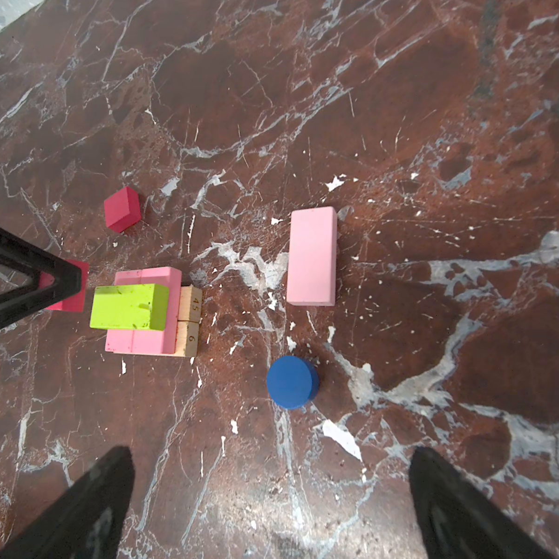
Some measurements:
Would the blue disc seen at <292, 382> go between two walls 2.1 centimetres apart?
no
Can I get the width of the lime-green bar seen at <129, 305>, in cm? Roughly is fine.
3
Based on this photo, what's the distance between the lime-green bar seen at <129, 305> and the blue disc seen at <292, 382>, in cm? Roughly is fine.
12
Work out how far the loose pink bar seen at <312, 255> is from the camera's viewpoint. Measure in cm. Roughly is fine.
21
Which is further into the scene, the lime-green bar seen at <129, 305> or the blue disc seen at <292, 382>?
lime-green bar
